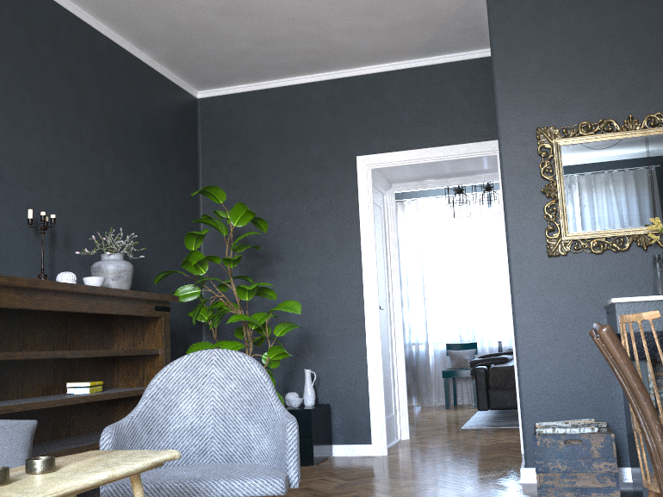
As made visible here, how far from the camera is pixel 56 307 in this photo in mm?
3687

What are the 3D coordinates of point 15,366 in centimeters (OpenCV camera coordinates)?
(-163, 61, 394)

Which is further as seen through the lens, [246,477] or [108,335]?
[108,335]

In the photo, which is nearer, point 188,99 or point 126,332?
point 126,332

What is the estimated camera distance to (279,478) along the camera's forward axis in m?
2.38

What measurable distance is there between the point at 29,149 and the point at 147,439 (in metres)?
2.26

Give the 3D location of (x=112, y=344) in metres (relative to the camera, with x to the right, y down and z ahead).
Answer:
(-1.38, 0.60, 4.83)

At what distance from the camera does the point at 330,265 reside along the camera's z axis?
19.6 feet

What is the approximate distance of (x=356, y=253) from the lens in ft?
19.4

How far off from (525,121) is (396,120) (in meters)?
1.57

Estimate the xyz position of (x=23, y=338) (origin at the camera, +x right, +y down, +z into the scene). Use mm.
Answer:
(-1614, 469, 4014)

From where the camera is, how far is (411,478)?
182 inches

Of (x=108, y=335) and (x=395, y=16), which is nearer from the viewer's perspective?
(x=108, y=335)

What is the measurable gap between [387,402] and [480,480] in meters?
1.85

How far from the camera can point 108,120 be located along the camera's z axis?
5071 millimetres

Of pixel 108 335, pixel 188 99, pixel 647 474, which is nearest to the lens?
pixel 647 474

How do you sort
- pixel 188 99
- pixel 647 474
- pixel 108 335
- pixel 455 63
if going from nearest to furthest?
1. pixel 647 474
2. pixel 108 335
3. pixel 455 63
4. pixel 188 99

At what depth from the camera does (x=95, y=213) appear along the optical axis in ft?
15.8

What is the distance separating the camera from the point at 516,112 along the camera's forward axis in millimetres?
4570

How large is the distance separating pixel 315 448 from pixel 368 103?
2.66m

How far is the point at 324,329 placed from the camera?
592 centimetres

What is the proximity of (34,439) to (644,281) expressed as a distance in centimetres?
342

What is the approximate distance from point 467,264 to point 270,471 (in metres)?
7.97
